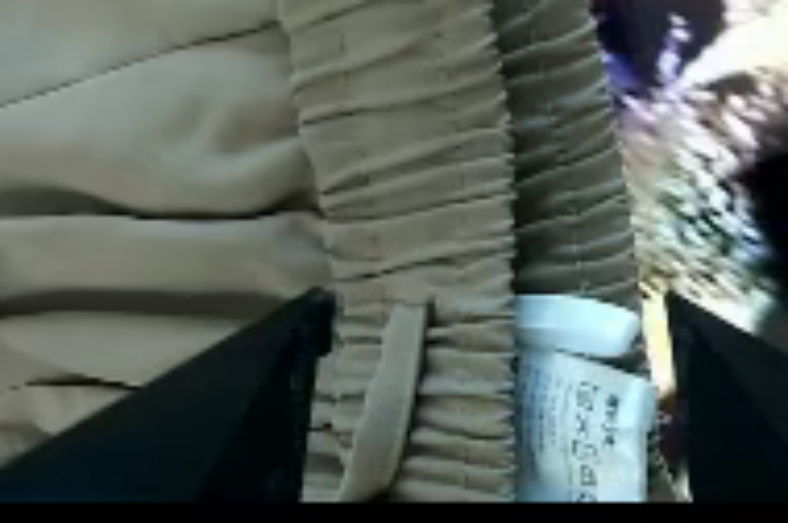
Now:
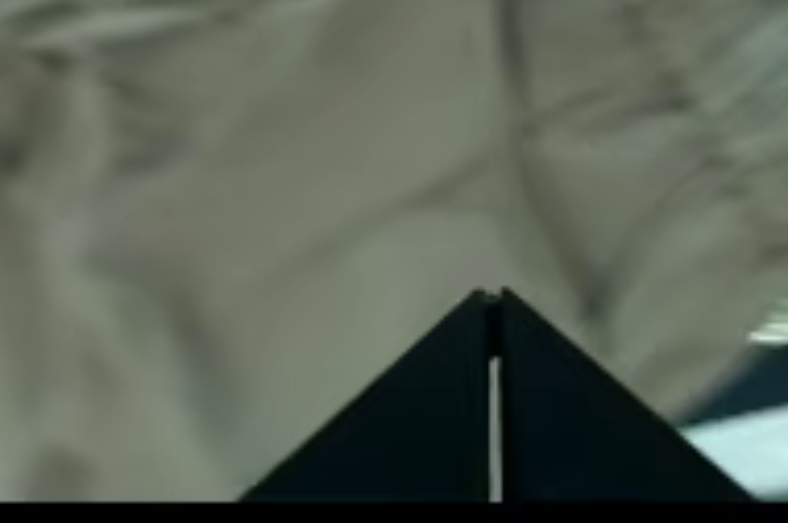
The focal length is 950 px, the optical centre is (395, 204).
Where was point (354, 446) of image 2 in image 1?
on the gripper
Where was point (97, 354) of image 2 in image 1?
out of view
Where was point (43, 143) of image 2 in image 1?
out of view
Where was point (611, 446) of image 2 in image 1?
on the gripper
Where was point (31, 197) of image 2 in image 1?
out of view
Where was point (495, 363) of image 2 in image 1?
on the gripper
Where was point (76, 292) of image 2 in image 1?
out of view
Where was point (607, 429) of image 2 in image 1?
on the gripper
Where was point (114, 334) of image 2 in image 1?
out of view
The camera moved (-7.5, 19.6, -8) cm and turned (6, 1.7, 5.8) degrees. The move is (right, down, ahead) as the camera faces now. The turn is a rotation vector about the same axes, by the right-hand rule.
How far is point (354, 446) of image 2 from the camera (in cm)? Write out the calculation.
Match in image 1: it moves with the camera, so can't triangulate
Depth by eye ~ 11.0 cm
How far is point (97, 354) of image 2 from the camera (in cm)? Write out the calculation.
Match in image 1: out of view, so can't triangulate
Depth by eye ~ 43.1 cm
